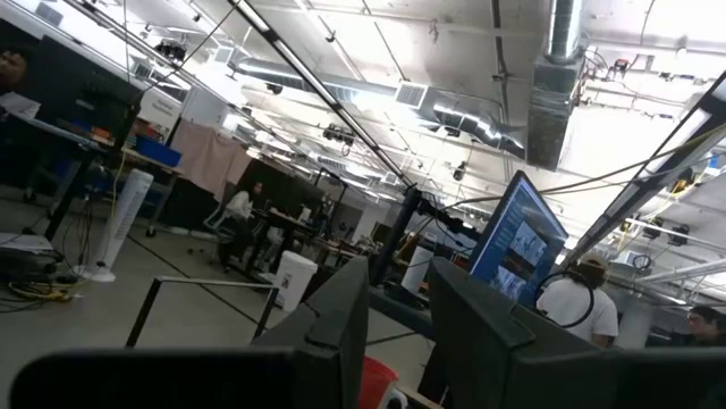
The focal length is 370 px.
[request] Say the depth of the spot at (195, 250).
[reply] about 4.8m
[request] dist the spot at (195, 250) to the spot at (487, 85)?
[reply] about 4.0m
[request] how far is it the spot at (322, 240) to the spot at (702, 266)
[reply] about 4.5m
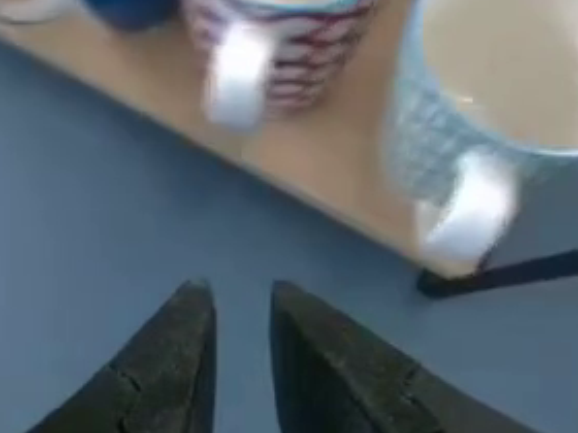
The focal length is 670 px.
[request] Say the depth of the spot at (21, 60).
[reply] about 0.4m
[request] dist the spot at (236, 415) to the spot at (186, 64)?
[reply] about 0.2m
[request] how far is it the spot at (568, 326) to the spot at (426, 425)
[reply] about 0.3m
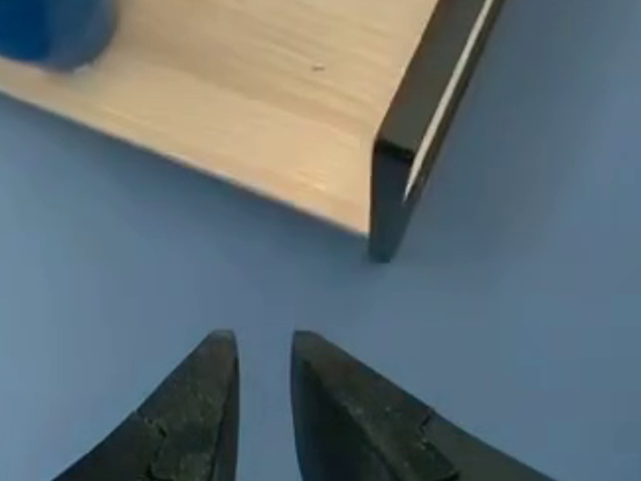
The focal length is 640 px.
[request] Say the depth of the spot at (4, 258).
[reply] about 0.4m
[request] dist the spot at (380, 434) to the spot at (574, 428)?
[reply] about 0.3m
[request] how far is it the spot at (519, 295) to the spot at (497, 84)
[reply] about 0.1m
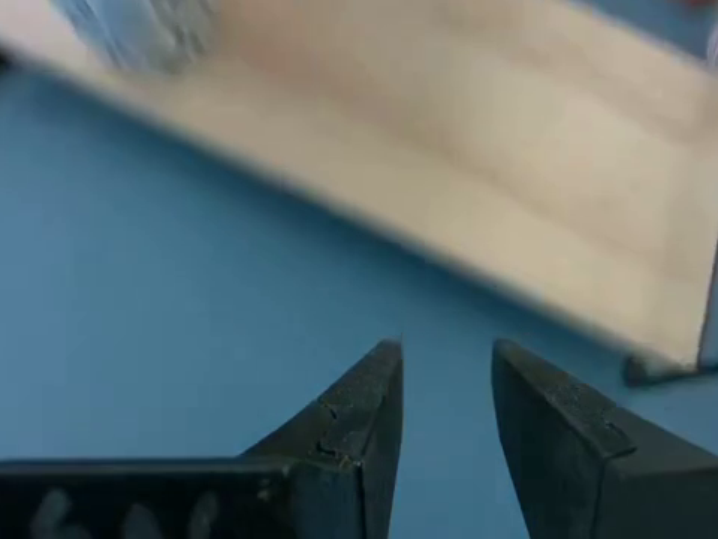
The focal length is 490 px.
[request] dist the spot at (225, 57) to the spot at (377, 142)?
[reply] about 0.1m
